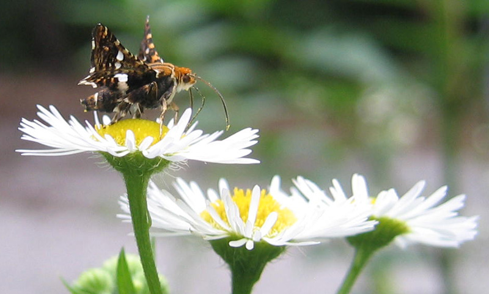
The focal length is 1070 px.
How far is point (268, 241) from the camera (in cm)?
7.3
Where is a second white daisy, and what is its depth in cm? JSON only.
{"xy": [251, 214], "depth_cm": 7.5}
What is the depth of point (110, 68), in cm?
7.7
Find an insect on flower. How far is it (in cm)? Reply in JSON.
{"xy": [136, 79], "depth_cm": 7.8}
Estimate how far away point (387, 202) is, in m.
0.080
